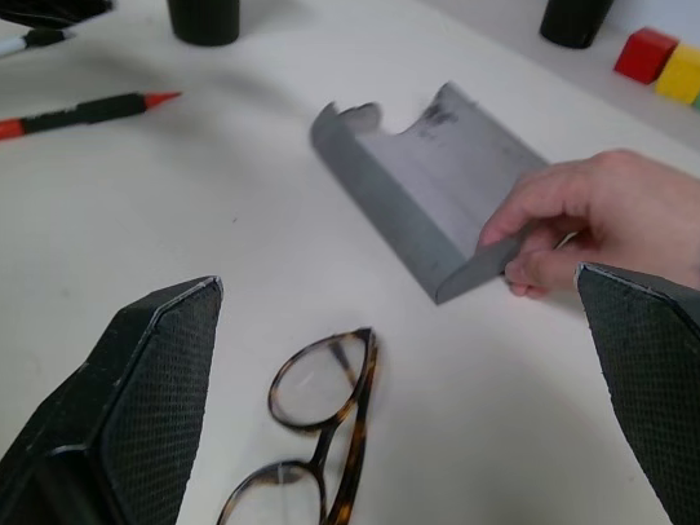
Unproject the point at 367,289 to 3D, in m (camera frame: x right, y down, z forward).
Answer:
(0.010, 0.015, 0.287)

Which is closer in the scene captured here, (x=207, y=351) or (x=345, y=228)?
(x=207, y=351)

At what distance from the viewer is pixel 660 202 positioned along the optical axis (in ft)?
0.739

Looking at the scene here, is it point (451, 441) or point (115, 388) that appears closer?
point (115, 388)

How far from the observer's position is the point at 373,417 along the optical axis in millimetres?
234

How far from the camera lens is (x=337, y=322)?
0.268m

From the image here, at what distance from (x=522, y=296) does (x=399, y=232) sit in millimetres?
82

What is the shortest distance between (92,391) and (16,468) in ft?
0.035

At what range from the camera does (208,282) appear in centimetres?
9.4

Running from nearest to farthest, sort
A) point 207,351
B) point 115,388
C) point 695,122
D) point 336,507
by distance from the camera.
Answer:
1. point 115,388
2. point 207,351
3. point 336,507
4. point 695,122

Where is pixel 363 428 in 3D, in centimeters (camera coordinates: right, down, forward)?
(0.6, 7.3, 22.5)

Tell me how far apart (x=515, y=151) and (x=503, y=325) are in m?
0.143

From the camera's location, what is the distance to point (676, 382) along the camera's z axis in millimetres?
72

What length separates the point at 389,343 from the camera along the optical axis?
10.35 inches

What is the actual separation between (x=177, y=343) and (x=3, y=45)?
460mm

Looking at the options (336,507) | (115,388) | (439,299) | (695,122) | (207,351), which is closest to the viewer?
(115,388)

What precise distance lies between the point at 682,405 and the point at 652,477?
15 mm

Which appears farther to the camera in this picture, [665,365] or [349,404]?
[349,404]

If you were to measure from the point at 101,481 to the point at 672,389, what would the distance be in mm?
77

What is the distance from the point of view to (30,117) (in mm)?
340

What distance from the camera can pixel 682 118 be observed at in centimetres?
48.8

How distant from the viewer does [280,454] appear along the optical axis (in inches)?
8.55

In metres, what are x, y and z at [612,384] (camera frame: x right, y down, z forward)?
(0.047, 0.022, 0.091)
